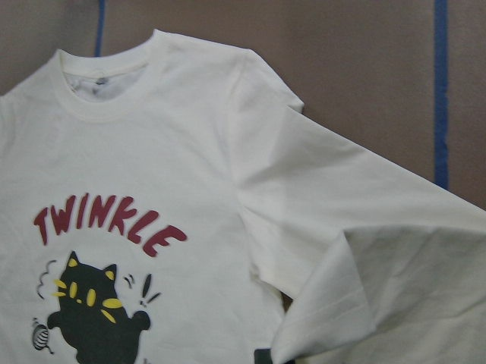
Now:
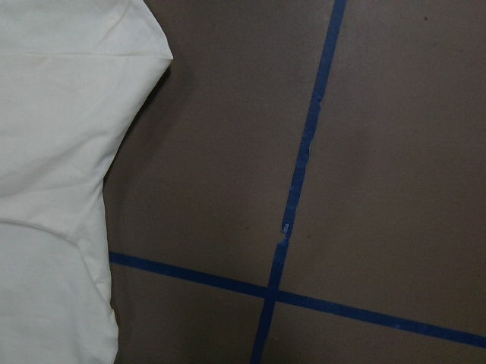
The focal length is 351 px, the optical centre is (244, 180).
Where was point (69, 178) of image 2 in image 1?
[220, 215]
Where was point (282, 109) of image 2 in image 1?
[406, 111]
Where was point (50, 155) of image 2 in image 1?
[203, 198]
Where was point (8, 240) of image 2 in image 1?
[180, 276]
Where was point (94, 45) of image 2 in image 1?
[225, 102]
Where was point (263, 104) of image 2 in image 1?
[384, 111]
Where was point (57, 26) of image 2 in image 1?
[196, 95]
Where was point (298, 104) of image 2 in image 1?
[422, 101]
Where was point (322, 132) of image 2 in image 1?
[457, 122]
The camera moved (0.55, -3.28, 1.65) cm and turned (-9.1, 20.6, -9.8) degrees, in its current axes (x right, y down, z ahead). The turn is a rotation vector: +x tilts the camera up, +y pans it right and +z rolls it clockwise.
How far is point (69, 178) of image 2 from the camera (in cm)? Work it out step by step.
In image 1: (220, 215)
Lens distortion: small
Without the rotation = (220, 215) rotated by (9.1, -20.6, 9.8) degrees = (83, 143)
Shift in y = 143 - 178 = -35 px
Pixels from centre = 143 - 180 = -37 px
Depth = (focal length * move down - pixels from centre * move ahead) / shift = (351 * (-3.28) - (-37) * 1.65) / (-35) = (-1151.28 - (-61.05)) / (-35) = -1090.23 / (-35) = 31.1 cm
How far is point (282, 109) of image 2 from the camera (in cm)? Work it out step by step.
In image 1: (406, 111)
Lens distortion: small
Without the rotation = (406, 111) rotated by (9.1, -20.6, 9.8) degrees = (286, 77)
Shift in y = 77 - 109 = -32 px
Pixels from centre = 77 - 180 = -103 px
Depth = (focal length * move down - pixels from centre * move ahead) / shift = (351 * (-3.28) - (-103) * 1.65) / (-32) = (-1151.28 - (-169.95)) / (-32) = -981.33 / (-32) = 30.7 cm
